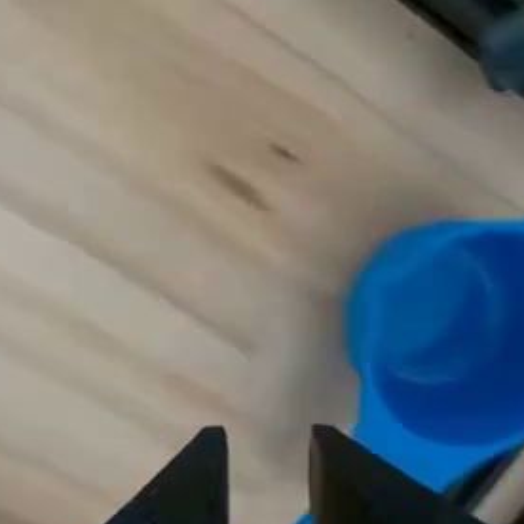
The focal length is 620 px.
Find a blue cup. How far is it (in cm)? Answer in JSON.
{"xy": [475, 310], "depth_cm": 24.8}
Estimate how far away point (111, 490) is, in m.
0.265
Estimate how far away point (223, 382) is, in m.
0.254
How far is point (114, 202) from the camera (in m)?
0.231
